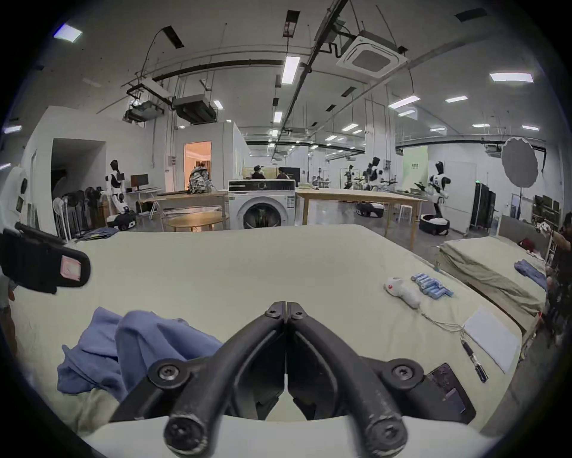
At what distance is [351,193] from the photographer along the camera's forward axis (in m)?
1.536

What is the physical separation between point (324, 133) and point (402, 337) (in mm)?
8703

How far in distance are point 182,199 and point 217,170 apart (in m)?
4.902

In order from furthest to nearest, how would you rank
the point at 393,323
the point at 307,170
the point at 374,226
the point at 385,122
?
the point at 307,170, the point at 385,122, the point at 374,226, the point at 393,323

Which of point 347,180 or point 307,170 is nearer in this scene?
point 347,180

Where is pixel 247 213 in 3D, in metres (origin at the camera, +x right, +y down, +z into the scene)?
(-0.339, -0.140, 1.475)

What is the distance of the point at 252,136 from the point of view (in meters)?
7.356

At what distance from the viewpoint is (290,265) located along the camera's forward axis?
1.921 feet

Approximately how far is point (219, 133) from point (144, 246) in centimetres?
609.2

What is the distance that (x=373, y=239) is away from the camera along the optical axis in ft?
2.691

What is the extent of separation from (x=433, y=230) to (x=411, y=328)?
141.74 inches

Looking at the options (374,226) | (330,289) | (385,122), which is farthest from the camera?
(385,122)

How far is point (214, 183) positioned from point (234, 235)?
18.602 ft

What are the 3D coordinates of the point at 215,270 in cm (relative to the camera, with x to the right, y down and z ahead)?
(-23.7, 14.0, 53.2)

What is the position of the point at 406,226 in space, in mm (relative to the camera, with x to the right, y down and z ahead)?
(2750, -61, 3247)

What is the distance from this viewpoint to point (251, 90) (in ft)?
18.647

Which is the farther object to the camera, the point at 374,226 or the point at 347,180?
the point at 347,180

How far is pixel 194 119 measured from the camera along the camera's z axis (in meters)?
4.460

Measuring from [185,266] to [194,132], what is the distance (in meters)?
6.607

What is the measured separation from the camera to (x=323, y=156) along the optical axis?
289.38 inches

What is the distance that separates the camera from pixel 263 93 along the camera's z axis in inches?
230.69

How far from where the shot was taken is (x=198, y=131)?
5075 mm
